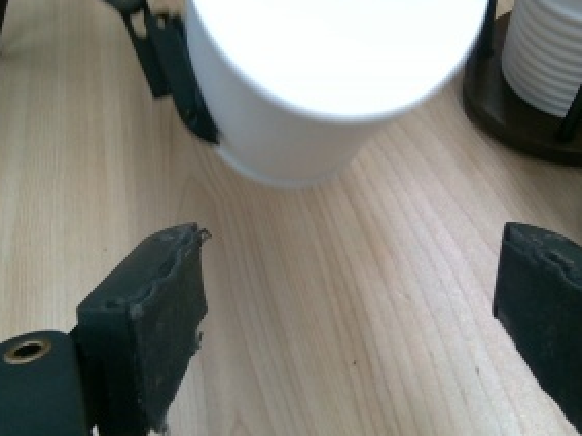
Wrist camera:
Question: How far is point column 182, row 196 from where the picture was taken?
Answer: 238 mm

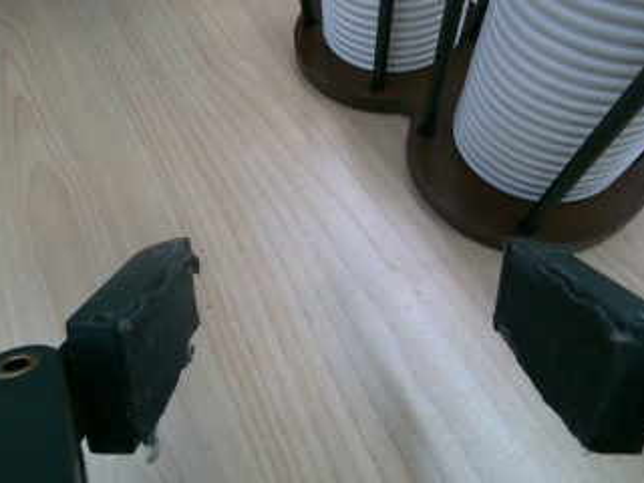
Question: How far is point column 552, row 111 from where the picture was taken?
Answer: 148 mm

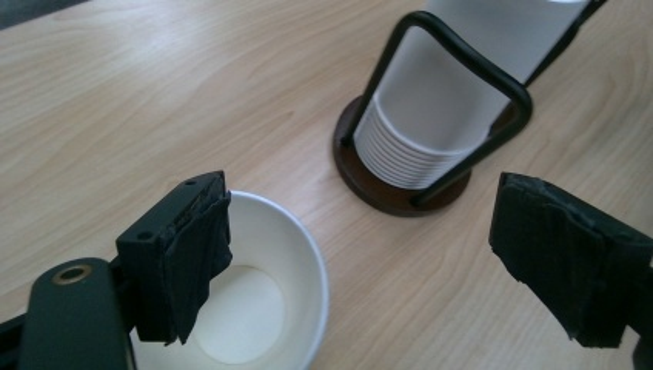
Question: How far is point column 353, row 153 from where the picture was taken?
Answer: 239 mm

